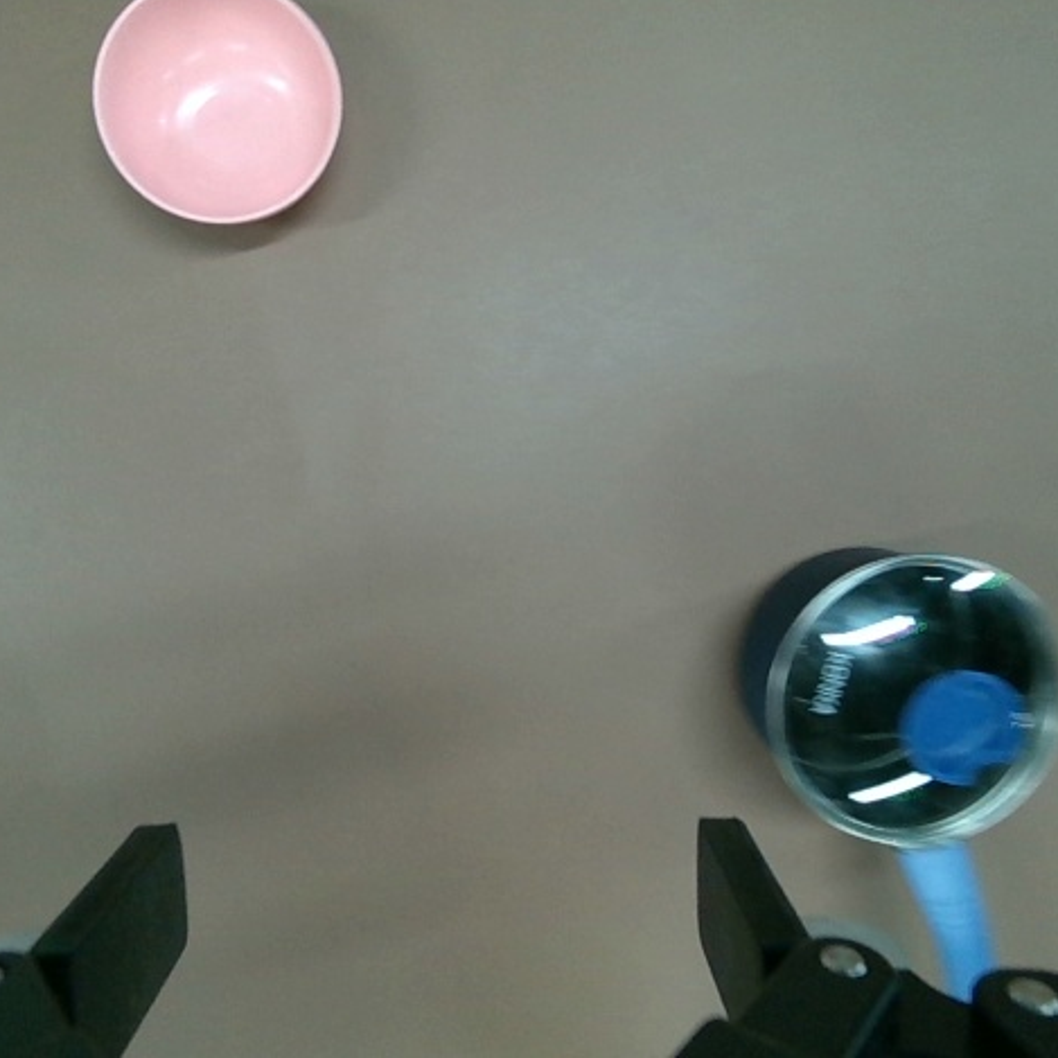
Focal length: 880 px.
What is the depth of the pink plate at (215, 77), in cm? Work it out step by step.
Physical size ≈ 13.4 cm
Edges: (93, 99), (341, 99)
Size in pixels = 341 - 93 = 248 px
Depth = focal length × physical size / size in pixels = 880 × 13.4 / 248 = 47.5 cm
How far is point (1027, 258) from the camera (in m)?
0.553
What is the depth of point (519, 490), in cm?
55.7
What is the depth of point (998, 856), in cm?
59.6
